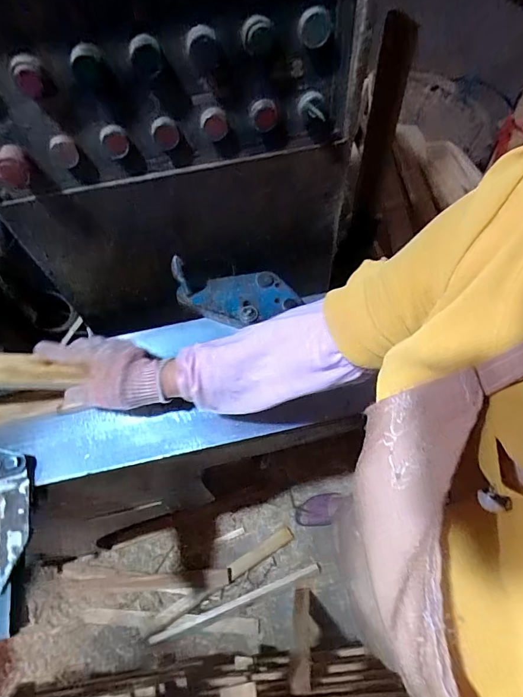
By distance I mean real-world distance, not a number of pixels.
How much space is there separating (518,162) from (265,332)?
0.880ft

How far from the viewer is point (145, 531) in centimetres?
121.1

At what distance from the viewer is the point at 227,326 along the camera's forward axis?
2.094 feet

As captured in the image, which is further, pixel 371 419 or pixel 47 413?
pixel 47 413

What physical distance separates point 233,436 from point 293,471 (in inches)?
29.73

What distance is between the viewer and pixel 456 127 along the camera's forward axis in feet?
5.333

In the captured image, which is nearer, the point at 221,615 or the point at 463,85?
the point at 221,615

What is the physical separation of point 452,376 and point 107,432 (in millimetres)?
497

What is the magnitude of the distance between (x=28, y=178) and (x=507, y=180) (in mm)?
471

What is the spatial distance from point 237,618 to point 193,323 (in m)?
0.910

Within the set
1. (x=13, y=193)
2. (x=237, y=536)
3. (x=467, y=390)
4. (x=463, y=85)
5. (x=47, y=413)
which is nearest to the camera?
(x=467, y=390)

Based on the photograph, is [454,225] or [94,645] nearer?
[454,225]

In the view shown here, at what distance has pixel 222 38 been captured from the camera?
432mm

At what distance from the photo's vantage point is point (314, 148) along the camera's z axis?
539 mm

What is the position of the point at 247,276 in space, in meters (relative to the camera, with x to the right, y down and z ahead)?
(-0.021, -0.107, 0.657)

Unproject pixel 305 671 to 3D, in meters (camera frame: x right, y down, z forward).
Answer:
(0.081, 0.597, 0.720)

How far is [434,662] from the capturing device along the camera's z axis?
18.1 cm

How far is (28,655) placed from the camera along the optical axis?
1092 mm

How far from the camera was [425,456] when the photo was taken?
0.254m

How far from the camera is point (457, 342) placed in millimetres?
252

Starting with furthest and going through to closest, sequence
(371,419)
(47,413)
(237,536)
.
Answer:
(237,536) > (47,413) > (371,419)

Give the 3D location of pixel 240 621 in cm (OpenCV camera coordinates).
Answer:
(-5.8, 76.3, 110.3)

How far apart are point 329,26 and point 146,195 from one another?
10.42 inches
